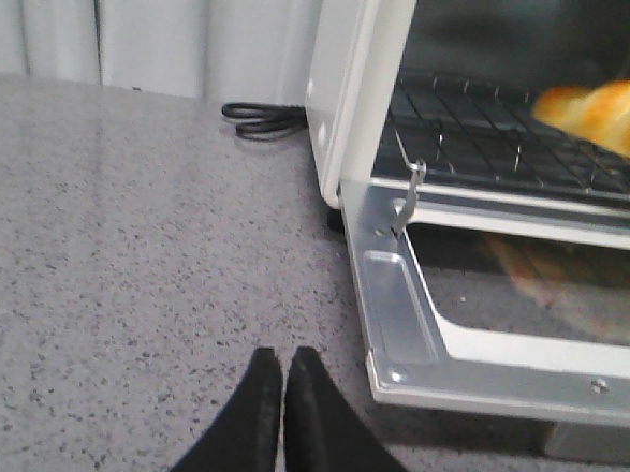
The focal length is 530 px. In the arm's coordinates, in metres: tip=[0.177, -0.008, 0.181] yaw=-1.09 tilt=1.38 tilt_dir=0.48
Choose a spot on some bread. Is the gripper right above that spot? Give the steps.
Bread: pixel (587, 108)
Where the gripper would land: below the image
Error right in the image: about 0.178 m
Error up in the image: about 0.223 m
Image right, in the arm's axes = (cos(yaw), sin(yaw)) = (cos(-1.09), sin(-1.09)) = (0.462, -0.887)
Image up, in the arm's axes = (-sin(yaw), cos(yaw)) = (0.887, 0.462)
Move = error right * image right + error up * image up = 0.178 * (0.462, -0.887) + 0.223 * (0.887, 0.462) = (0.280, -0.055) m
Target = tip + move = (0.177, -0.008) + (0.280, -0.055) = (0.457, -0.063) m
Length of the move = sqrt(0.280^2 + (-0.055)^2) = 0.285 m
Lined up (within 0.02 m)? 0.285 >= 0.02, so no
